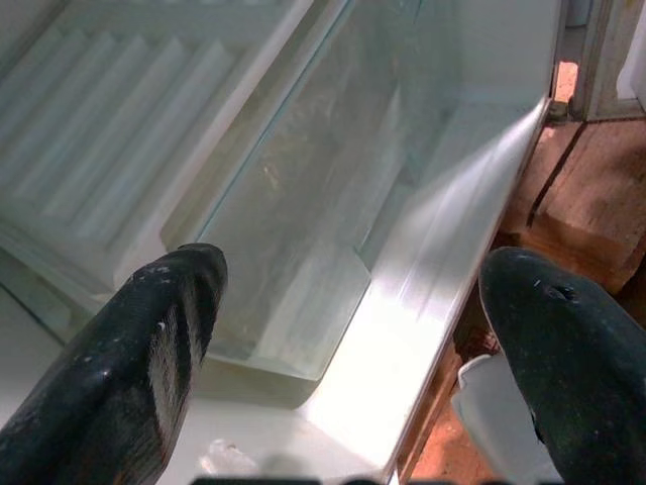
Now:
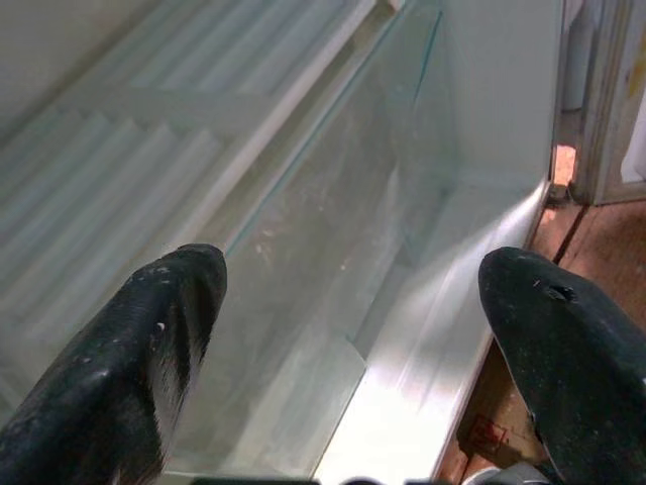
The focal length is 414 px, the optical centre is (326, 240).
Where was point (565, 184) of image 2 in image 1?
[566, 101]
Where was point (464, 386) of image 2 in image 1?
[462, 291]
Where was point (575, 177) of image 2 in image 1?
[575, 93]
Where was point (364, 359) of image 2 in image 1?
[369, 271]
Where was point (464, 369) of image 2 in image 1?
[461, 277]
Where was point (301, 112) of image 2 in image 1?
[308, 23]
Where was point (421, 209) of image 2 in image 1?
[422, 129]
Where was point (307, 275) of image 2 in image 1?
[315, 190]
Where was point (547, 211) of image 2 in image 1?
[546, 129]
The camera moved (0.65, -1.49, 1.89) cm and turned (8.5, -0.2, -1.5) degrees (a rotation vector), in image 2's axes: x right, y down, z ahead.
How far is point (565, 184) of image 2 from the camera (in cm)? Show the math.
Match in image 1: (566, 101)
Lens distortion: small
With the camera's turn undone = (566, 101) rotated by (-8.5, 0.2, 1.5) degrees = (562, 172)
Disparity in y = 172 − 184 = -12 px
Pixels from centre = 172 − 240 = -68 px
Depth = (focal length × move down − pixels from centre × move ahead) / disparity = (414 × (-1.49) − (-68) × 1.89) / (-12) = (-616.86 − (-128.52)) / (-12) = -488.34 / (-12) = 40.7 cm
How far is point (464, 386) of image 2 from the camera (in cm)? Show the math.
Match in image 1: (462, 291)
Lens distortion: small
With the camera's turn undone = (462, 291) rotated by (-8.5, 0.2, 1.5) degrees = (466, 359)
Disparity in y = 359 − 386 = -27 px
Pixels from centre = 359 − 240 = 119 px
Depth = (focal length × move down − pixels from centre × move ahead) / disparity = (414 × (-1.49) − 119 × 1.89) / (-27) = (-616.86 − 224.91) / (-27) = -841.77 / (-27) = 31.2 cm
